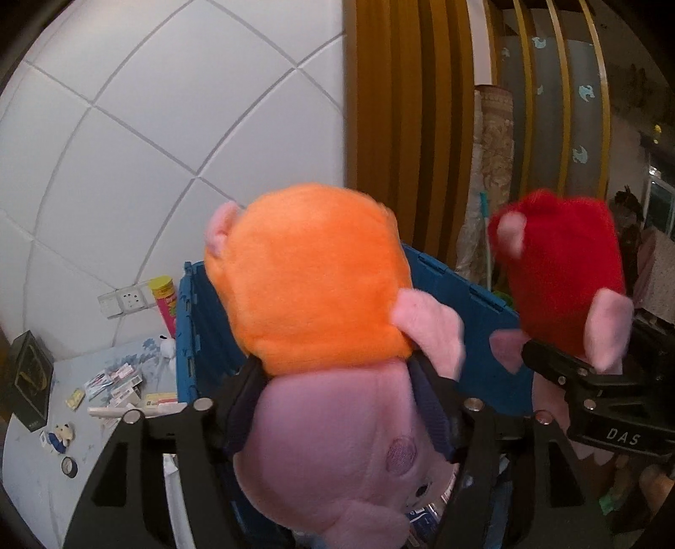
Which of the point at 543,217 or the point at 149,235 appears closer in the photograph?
the point at 543,217

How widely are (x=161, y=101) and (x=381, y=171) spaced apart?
659mm

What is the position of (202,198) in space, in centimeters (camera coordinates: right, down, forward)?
(-36.6, -23.8, 61.6)

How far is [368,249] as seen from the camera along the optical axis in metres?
0.11

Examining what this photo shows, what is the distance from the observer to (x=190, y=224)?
63.0cm

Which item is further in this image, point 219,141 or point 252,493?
point 219,141

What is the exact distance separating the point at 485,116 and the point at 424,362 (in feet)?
3.79

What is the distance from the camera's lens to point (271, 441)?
0.08 metres

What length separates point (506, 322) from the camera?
0.30m

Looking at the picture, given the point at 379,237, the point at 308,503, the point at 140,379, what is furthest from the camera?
the point at 140,379

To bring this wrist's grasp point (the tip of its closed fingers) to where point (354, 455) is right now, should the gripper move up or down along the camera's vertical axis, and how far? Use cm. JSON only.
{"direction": "down", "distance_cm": 2.4}

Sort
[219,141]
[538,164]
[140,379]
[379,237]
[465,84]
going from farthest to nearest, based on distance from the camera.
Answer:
[538,164]
[465,84]
[219,141]
[140,379]
[379,237]

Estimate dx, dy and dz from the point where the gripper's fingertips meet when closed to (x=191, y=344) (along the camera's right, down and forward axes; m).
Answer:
(-0.160, 0.031, 0.121)

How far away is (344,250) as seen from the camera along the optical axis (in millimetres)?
105

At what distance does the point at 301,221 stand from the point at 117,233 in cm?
73.8

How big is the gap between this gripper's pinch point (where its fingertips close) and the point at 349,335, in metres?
0.04

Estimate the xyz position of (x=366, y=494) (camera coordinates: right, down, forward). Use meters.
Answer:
(0.011, 0.076, 0.072)

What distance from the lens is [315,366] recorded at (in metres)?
0.09

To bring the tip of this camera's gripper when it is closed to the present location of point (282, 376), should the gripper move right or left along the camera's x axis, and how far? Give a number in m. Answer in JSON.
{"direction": "left", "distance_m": 0.021}

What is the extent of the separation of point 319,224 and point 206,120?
666 mm

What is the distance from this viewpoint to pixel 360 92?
1.833 feet

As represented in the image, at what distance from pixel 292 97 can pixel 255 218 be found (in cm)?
69.4

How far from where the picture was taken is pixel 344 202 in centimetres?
11.4

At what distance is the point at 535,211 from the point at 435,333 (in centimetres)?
10.6

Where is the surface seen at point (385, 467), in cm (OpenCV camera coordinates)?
(1.8, 6.7, 7.7)

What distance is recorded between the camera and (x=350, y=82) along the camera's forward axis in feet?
1.88

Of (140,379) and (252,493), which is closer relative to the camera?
(252,493)
